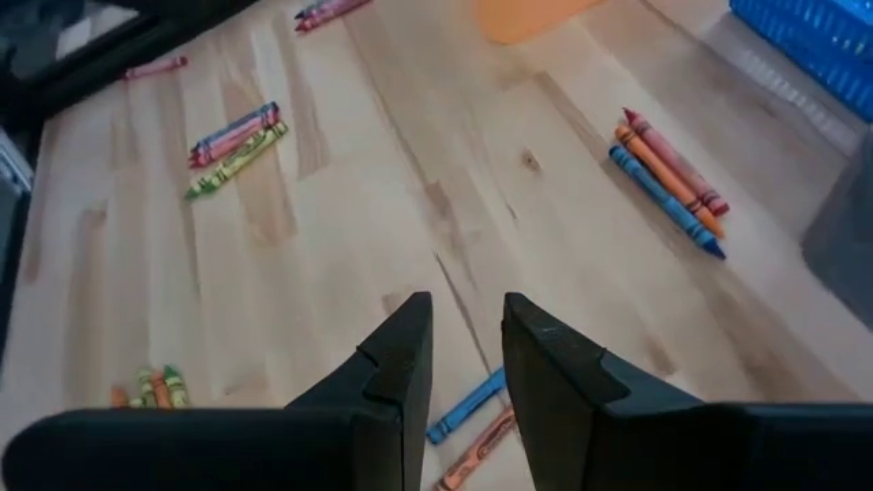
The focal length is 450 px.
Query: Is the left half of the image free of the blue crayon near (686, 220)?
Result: yes
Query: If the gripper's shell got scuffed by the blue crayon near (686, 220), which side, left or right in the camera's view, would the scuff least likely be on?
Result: left
